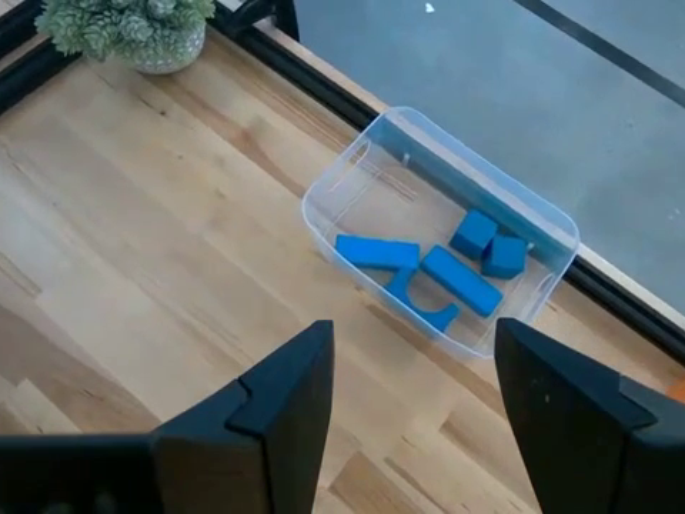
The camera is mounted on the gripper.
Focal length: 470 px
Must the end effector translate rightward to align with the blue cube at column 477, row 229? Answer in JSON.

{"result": true}

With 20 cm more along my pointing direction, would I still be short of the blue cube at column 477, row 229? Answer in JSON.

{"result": true}

